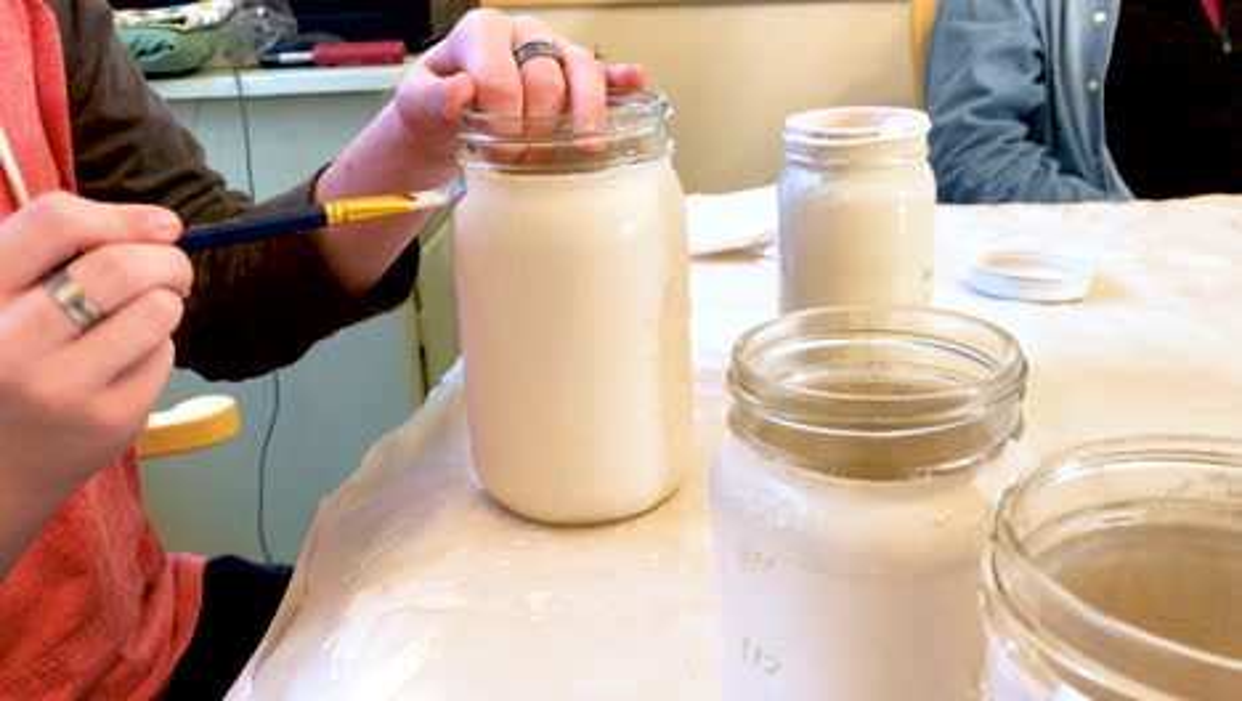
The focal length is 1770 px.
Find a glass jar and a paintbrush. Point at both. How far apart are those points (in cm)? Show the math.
Glass jar: pixel (574, 311), depth ≈ 71.8 cm
Paintbrush: pixel (319, 216), depth ≈ 73.5 cm
Difference across the image ≈ 11.3 cm
Depth difference = 73.5 − 71.8 = 1.7 cm
Total distance = √(difference across the image² + depth difference²) = √(11.3² + 1.7²) = 11.4 cm
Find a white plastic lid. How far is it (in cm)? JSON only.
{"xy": [1033, 277], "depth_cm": 98.5}
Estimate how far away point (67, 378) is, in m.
0.67
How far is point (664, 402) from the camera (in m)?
0.74
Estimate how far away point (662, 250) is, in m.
0.74
